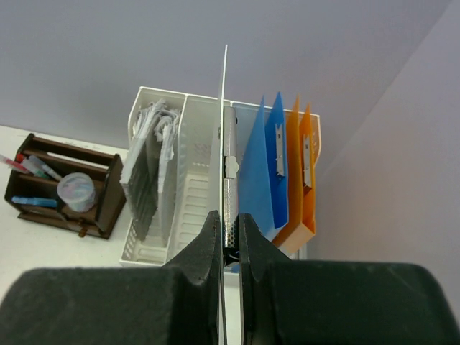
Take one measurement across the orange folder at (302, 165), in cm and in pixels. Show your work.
Physical span ≈ 23.0 cm
Endpoints: (292, 253), (309, 105)
Span in pixels = √((309 − 292)² + (253 − 105)²) = 149 px
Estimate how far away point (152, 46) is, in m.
0.483
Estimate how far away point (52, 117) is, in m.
0.669
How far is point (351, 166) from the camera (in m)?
0.568
